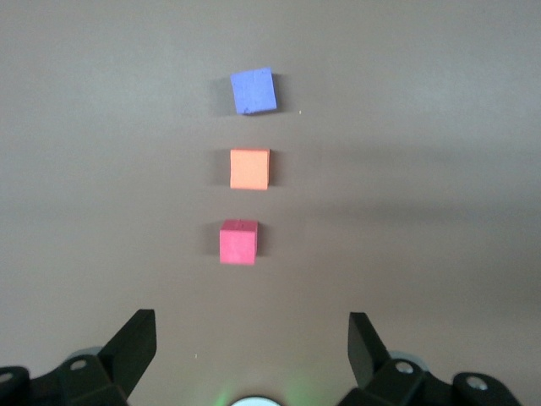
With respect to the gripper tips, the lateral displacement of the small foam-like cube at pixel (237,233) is five centimetres to the left.
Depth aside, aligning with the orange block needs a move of three centimetres to the left and ten centimetres up.
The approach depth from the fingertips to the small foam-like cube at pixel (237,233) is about thirty-eight centimetres.
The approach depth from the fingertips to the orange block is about thirty-five centimetres.
